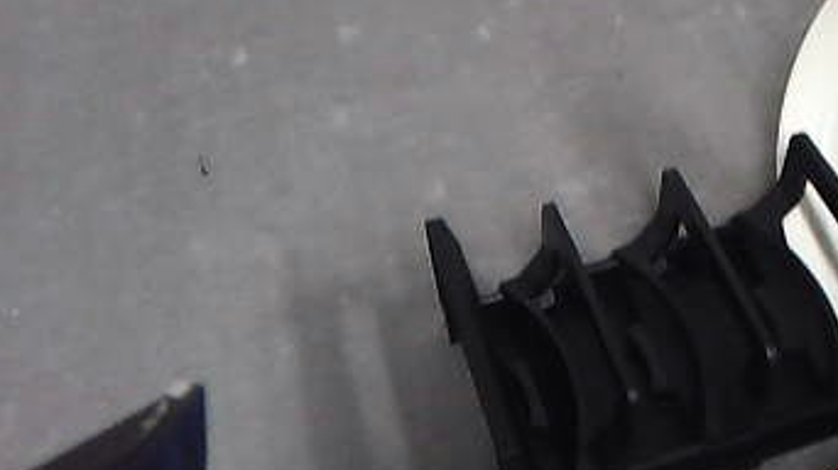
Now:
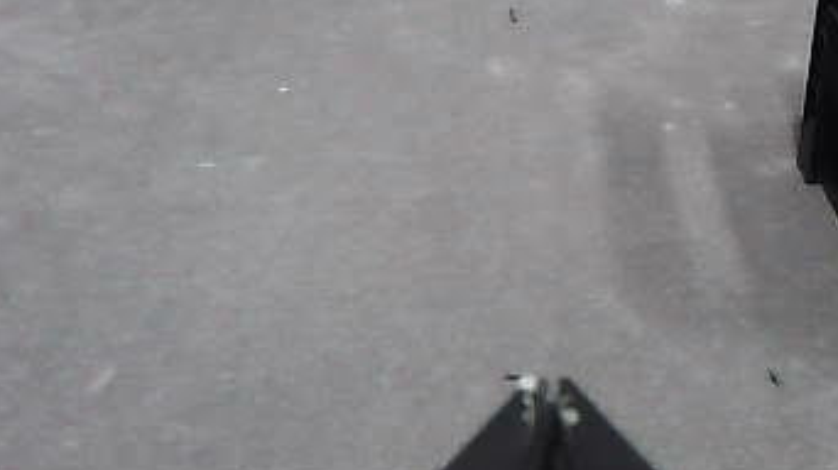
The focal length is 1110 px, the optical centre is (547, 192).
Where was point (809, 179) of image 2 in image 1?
[452, 339]
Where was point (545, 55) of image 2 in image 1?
[236, 218]
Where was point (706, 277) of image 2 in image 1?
[380, 468]
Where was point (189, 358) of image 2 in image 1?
out of view
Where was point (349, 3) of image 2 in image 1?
[52, 174]
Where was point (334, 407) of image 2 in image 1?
out of view
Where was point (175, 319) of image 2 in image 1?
out of view
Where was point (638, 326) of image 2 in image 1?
out of view
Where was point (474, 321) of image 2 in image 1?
out of view
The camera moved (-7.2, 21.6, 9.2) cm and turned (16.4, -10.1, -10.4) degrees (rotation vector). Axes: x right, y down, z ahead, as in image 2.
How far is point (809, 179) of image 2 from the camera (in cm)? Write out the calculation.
In image 1: (452, 339)
Lens distortion: small
Without the rotation = (452, 339) rotated by (-16.4, 10.1, 10.4) degrees = (591, 680)
Shift in y = 680 - 179 = 501 px
Pixels from centre = 680 - 192 = 488 px
Depth = (focal length · move down - pixels from centre · move ahead) / shift = (1110 · 21.6 - 488 · 9.2) / 501 = (23976 - 4489.6) / 501 = 19486.4 / 501 = 38.9 cm
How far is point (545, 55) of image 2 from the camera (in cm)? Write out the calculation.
In image 1: (236, 218)
Lens distortion: small
Without the rotation = (236, 218) rotated by (-16.4, 10.1, 10.4) degrees = (402, 499)
Shift in y = 499 - 55 = 444 px
Pixels from centre = 499 - 192 = 307 px
Depth = (focal length · move down - pixels from centre · move ahead) / shift = (1110 · 21.6 - 307 · 9.2) / 444 = (23976 - 2824.4) / 444 = 21151.6 / 444 = 47.6 cm
